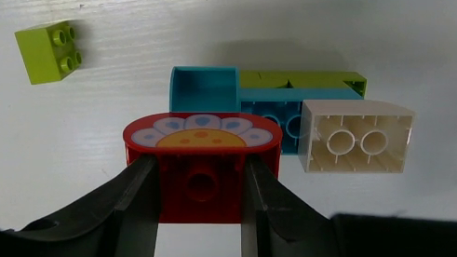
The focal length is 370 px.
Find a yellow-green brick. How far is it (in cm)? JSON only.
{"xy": [50, 56], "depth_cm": 21.0}
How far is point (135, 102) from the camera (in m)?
0.253
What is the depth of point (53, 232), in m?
0.064
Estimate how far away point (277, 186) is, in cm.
10.3
